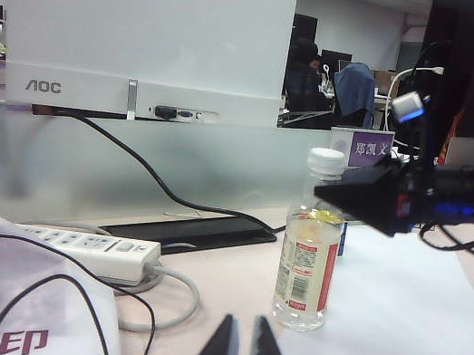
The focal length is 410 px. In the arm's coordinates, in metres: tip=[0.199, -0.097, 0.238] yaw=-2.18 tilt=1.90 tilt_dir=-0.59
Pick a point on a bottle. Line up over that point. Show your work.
Bottle: at (307, 256)
Going straight down, the gripper lands: below the picture
Gap right in the picture ≈ 0.040 m
Gap up in the picture ≈ 0.322 m
Picture right, in the arm's axes = (cos(yaw), sin(yaw)) = (cos(-2.18), sin(-2.18)) = (-0.572, -0.820)
Picture up, in the arm's axes = (-sin(yaw), cos(yaw)) = (0.820, -0.572)
Move = gap right × picture right + gap up × picture up = 0.040 × (-0.572, -0.820) + 0.322 × (0.820, -0.572) = (0.241, -0.217) m
Target = tip + move = (0.199, -0.097) + (0.241, -0.217) = (0.440, -0.314) m
Distance to move = √(0.241² + (-0.217)²) = 0.324 m
Lined up already (within 0.02 m)? 0.324 ≥ 0.02, so no
